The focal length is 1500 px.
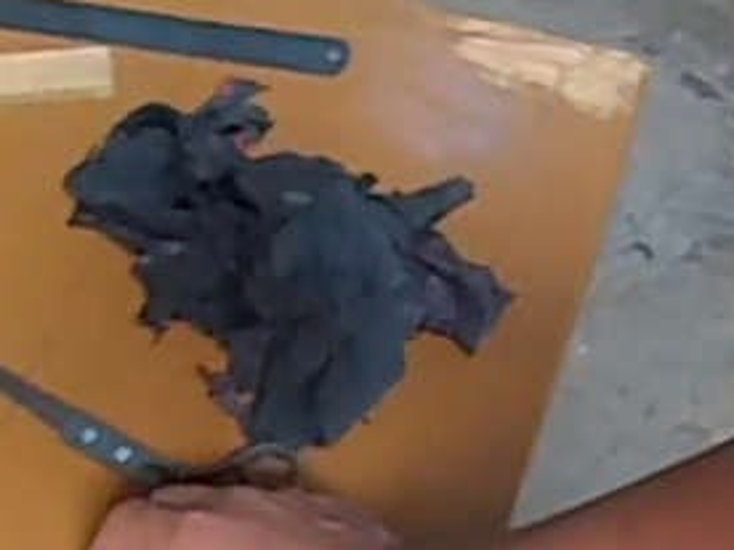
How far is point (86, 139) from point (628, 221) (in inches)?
40.83

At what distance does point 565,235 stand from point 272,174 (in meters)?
0.158

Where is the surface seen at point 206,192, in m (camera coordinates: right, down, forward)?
(-0.079, -0.040, 0.741)

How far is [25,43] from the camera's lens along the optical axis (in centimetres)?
84.5

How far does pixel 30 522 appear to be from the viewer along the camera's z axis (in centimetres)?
69.2

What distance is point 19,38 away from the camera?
2.785 ft

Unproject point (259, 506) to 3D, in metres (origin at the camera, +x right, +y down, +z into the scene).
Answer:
(-0.042, 0.090, 0.578)

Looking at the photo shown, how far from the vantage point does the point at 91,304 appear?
0.770m

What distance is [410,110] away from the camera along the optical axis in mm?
835

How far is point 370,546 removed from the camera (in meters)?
0.574

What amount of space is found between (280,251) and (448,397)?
0.122 m

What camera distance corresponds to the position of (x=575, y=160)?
819 mm

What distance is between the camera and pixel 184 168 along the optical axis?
753 mm

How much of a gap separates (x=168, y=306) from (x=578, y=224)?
21.7cm

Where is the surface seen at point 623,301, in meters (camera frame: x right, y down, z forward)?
(0.288, 0.031, 1.697)

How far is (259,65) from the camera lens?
2.783ft
